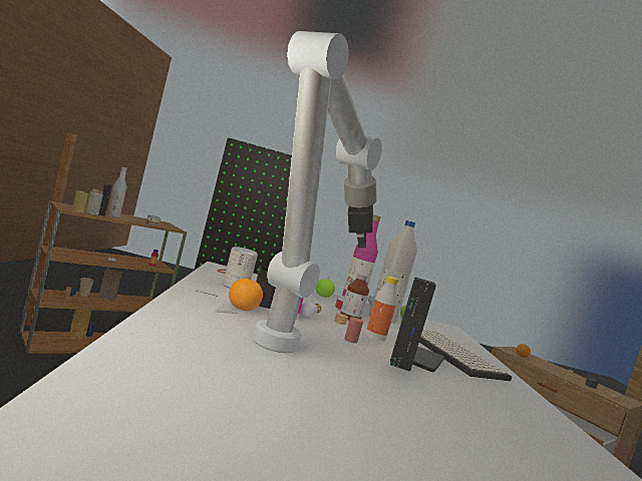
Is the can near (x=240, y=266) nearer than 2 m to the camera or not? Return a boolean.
true
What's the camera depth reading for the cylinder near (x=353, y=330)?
1.074 m
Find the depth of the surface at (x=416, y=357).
1.074 m
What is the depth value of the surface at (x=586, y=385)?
2.441 m
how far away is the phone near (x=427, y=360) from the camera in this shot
1.075 m
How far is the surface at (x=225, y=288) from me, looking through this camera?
1.264 m
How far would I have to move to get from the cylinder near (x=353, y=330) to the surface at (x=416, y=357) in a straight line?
0.160 m
